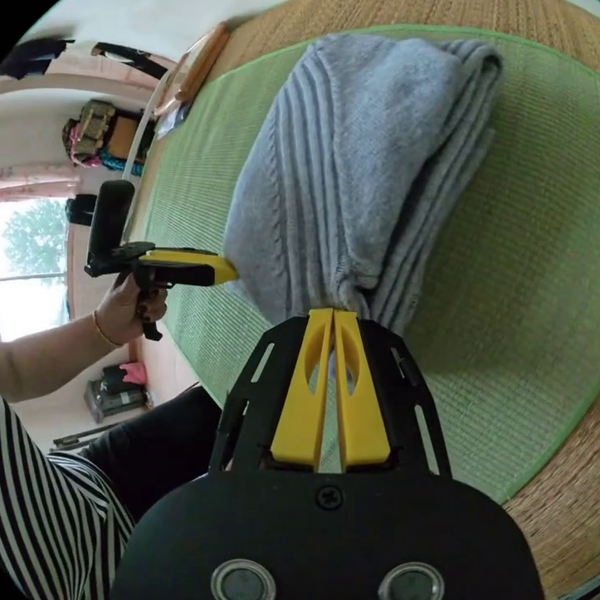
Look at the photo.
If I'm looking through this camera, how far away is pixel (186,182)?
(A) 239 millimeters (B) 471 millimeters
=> (B)
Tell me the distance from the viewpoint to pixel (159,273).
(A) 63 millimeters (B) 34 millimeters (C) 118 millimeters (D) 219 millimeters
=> (D)
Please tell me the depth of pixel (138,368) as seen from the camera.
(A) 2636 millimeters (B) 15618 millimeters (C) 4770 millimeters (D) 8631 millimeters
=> (A)
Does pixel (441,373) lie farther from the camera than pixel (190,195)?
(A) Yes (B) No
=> (B)
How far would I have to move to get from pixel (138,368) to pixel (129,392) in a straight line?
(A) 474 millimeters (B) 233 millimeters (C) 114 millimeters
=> (A)
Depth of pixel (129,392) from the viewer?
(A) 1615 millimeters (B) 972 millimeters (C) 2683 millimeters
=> (C)
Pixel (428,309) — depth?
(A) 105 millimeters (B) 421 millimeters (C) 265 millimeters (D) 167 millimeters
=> (D)
